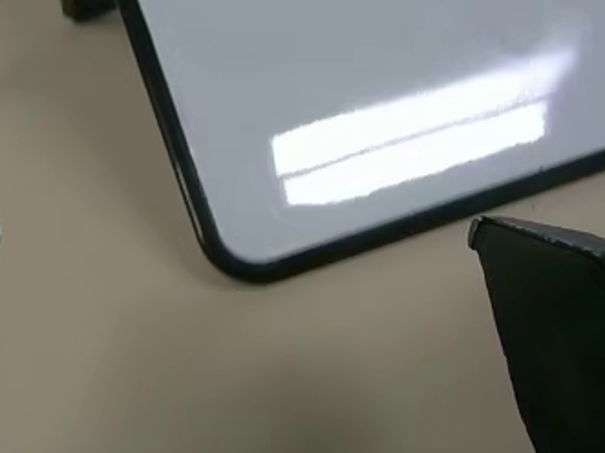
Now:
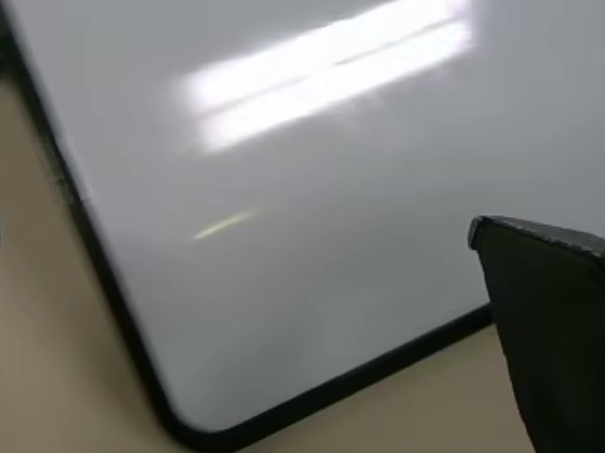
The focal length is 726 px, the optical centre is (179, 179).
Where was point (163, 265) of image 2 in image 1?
[219, 115]
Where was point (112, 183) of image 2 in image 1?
[178, 42]
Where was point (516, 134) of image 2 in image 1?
[561, 28]
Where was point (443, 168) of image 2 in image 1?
[487, 53]
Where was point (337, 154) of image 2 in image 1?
[386, 32]
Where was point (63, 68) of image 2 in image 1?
out of view
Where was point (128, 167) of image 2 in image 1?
[194, 29]
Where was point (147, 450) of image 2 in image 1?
[191, 287]
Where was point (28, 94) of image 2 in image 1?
out of view
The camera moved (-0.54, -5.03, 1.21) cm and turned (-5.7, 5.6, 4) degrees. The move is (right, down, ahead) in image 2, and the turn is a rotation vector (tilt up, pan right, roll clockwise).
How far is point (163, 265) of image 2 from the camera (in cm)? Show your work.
In image 1: (219, 115)
Lens distortion: small
Corrected for the turn = (219, 115) rotated by (5.7, -5.6, -4) degrees = (141, 41)
Disparity in y = 41 - 265 = -224 px
Pixels from centre = 41 - 179 = -138 px
Depth = (focal length * move down - pixels from centre * move ahead) / disparity = (726 * (-5.03) - (-138) * 1.21) / (-224) = (-3651.78 - (-166.98)) / (-224) = -3484.8 / (-224) = 15.6 cm
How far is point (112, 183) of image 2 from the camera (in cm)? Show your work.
In image 1: (178, 42)
Lens distortion: small
Corrected for the turn = (178, 42) rotated by (5.7, -5.6, -4) degrees = (93, -33)
Disparity in y = -33 - 183 = -216 px
Pixels from centre = -33 - 179 = -212 px
Depth = (focal length * move down - pixels from centre * move ahead) / disparity = (726 * (-5.03) - (-212) * 1.21) / (-216) = (-3651.78 - (-256.52)) / (-216) = -3395.26 / (-216) = 15.7 cm
